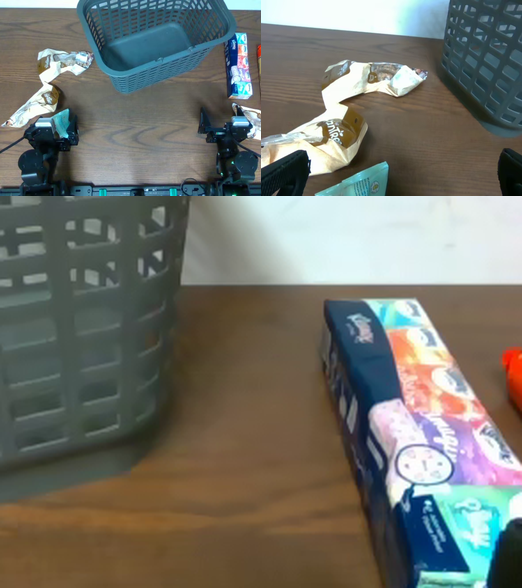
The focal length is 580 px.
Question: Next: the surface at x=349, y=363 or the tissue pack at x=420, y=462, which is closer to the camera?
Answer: the tissue pack at x=420, y=462

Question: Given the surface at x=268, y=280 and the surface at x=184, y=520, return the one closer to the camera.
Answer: the surface at x=184, y=520

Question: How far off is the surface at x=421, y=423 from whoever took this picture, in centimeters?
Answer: approximately 32.0 centimeters

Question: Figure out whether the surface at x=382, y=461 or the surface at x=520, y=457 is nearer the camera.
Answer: the surface at x=382, y=461

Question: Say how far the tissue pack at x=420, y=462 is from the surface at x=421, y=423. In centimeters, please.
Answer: approximately 3.0 centimeters

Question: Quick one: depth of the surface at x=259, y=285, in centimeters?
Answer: approximately 62.2 centimeters

